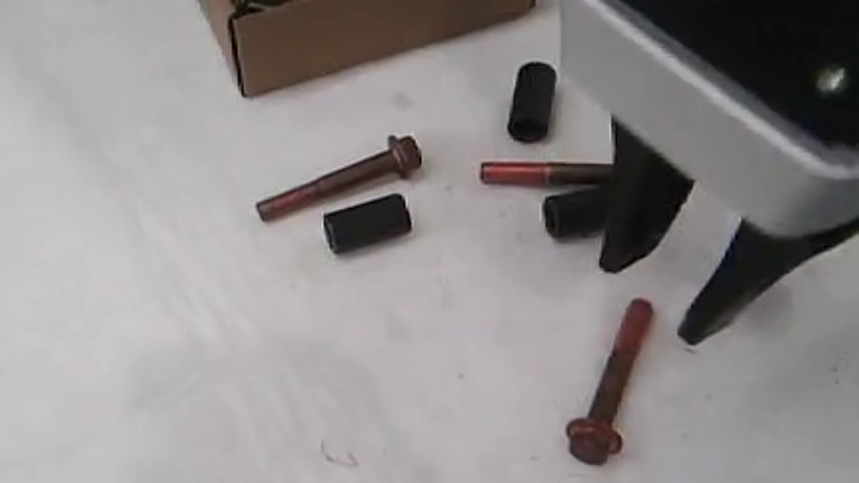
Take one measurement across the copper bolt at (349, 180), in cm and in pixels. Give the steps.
Physical size ≈ 7.0 cm
Edges: (270, 220), (419, 146)
Apparent size = √((419 − 270)² + (220 − 146)²) = 166 px
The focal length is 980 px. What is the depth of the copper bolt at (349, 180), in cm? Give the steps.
Distance = focal length × physical size ÷ apparent size = 980 × 7.0 ÷ 166 = 41.3 cm
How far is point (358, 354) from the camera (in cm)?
37.9
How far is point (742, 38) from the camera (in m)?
0.162
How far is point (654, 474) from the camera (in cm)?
35.4
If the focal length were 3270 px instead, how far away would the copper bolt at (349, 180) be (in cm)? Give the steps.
Distance = focal length × physical size ÷ apparent size = 3270 × 7.0 ÷ 166 = 137.9 cm
